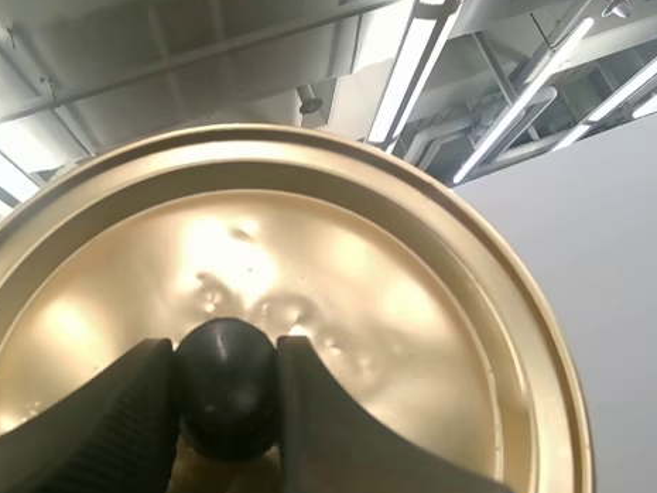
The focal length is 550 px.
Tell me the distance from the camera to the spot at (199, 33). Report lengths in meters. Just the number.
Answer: 1.99
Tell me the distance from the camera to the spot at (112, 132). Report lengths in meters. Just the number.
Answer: 2.41
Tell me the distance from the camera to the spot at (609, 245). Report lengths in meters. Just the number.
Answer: 0.47
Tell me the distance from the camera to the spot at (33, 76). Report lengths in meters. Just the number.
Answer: 1.92
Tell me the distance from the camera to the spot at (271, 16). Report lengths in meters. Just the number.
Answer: 2.03
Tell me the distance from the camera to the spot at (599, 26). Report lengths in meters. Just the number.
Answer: 3.10
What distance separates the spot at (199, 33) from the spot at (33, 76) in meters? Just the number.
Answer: 0.63
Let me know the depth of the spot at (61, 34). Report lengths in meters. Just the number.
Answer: 1.79
